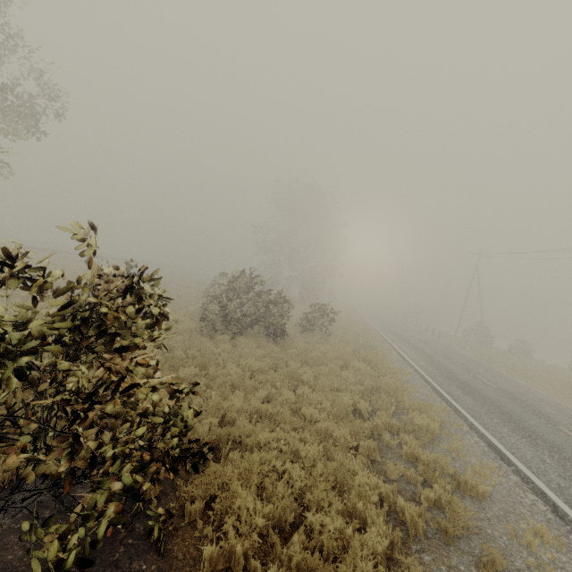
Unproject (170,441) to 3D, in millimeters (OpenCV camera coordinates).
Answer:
(-1374, 1851, 3395)

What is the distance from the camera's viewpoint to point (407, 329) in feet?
113

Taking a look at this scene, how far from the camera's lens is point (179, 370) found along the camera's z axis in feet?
27.5

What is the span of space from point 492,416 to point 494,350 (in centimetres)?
2548

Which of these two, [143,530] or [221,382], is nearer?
[143,530]

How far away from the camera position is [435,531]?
189 inches

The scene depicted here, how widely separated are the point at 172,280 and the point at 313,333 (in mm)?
20963

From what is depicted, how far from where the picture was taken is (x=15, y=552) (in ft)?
11.1

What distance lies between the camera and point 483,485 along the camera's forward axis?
5.80 meters

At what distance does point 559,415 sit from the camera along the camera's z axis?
1209cm

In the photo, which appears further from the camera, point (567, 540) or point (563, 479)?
point (563, 479)

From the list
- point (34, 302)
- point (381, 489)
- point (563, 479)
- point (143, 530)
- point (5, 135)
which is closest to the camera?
point (34, 302)

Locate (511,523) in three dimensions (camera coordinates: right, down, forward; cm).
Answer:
(422, 444, 535)

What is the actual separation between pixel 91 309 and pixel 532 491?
31.2 feet

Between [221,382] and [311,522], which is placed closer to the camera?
[311,522]

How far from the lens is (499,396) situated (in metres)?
13.0

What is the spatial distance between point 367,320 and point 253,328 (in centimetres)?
2375

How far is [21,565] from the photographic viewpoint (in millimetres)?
3281

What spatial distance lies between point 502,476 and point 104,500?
27.9 feet

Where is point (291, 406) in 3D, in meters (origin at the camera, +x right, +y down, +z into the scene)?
(0.16, 3.26, 7.76)

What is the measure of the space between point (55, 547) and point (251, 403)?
4908 millimetres

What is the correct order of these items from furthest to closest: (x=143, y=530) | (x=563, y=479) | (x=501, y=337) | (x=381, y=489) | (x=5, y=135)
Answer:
(x=501, y=337) > (x=5, y=135) > (x=563, y=479) > (x=381, y=489) > (x=143, y=530)
